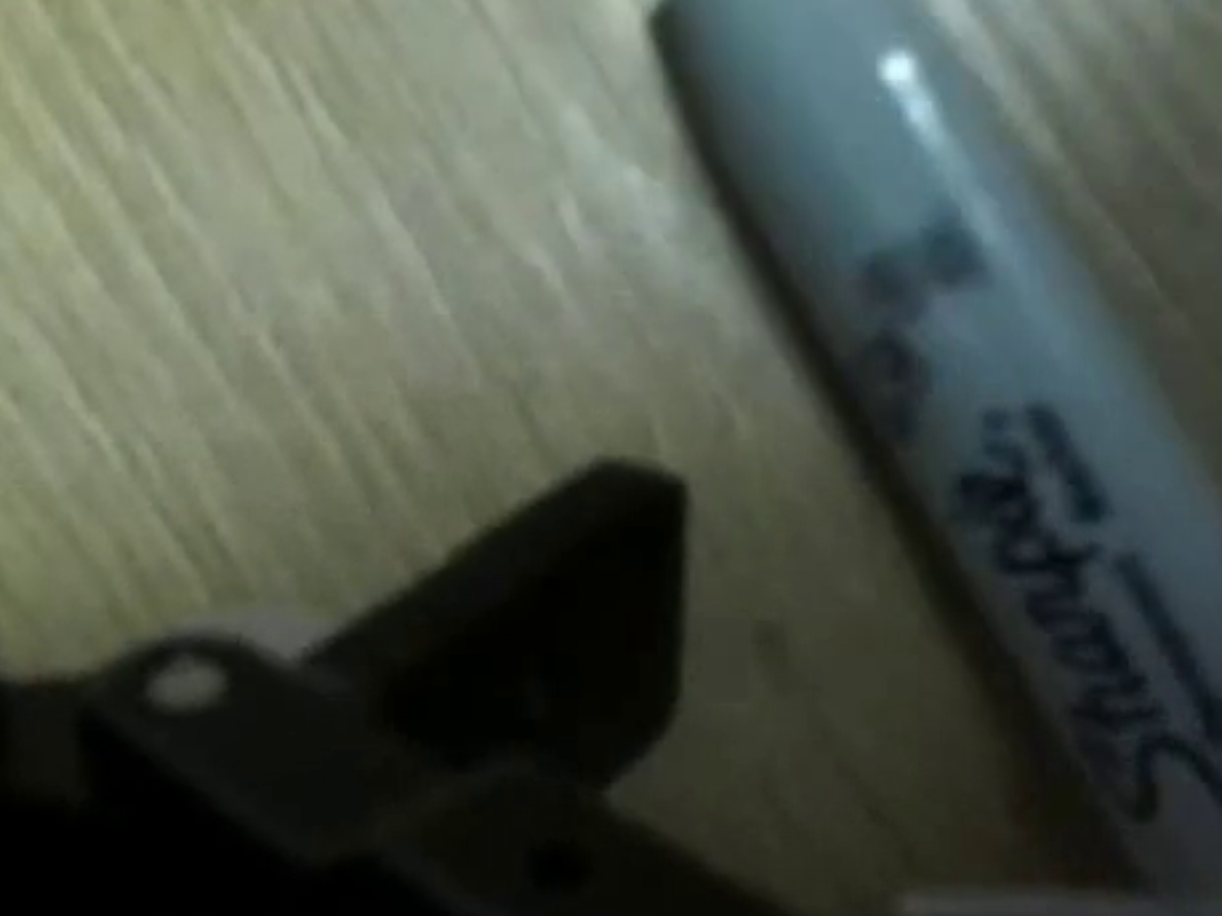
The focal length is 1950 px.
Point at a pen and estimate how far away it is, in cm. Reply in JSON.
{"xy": [1039, 424], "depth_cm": 13.8}
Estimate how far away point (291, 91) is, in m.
0.152
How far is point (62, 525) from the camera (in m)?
0.151
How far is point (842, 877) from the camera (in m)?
0.150
